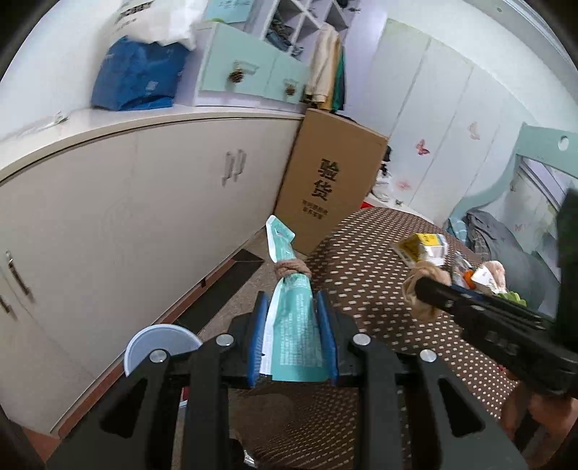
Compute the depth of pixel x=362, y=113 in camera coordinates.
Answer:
1.443 m.
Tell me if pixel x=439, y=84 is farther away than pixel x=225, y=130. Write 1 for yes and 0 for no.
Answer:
1
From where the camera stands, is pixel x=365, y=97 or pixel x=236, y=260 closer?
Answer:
Pixel x=236, y=260.
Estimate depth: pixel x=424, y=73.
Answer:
1.075 m.
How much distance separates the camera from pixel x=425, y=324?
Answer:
0.205 m.
